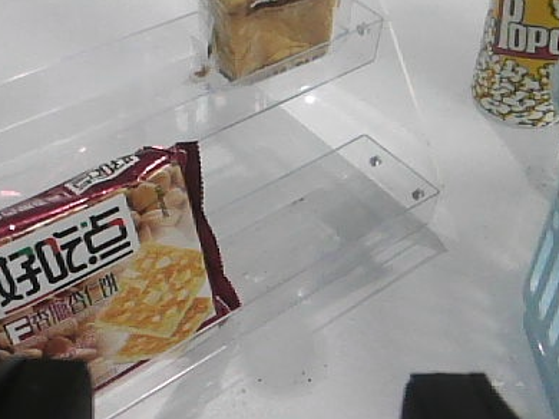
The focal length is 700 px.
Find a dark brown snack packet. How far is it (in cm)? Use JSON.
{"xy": [98, 271], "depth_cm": 35.8}
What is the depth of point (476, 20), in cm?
70.3
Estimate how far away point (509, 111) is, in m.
0.586
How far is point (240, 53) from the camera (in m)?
0.423
